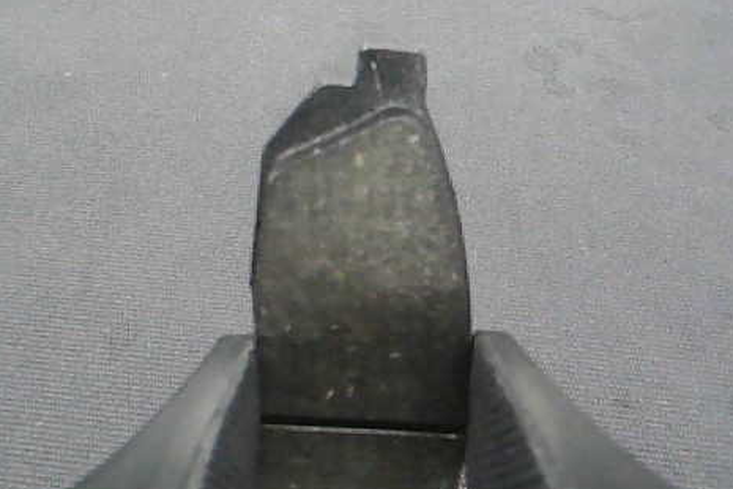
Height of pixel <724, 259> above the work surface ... 0 millimetres
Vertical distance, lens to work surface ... 299 millimetres
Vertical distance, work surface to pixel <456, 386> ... 186 millimetres
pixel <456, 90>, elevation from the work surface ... 0 millimetres
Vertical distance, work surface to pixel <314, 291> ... 197 millimetres
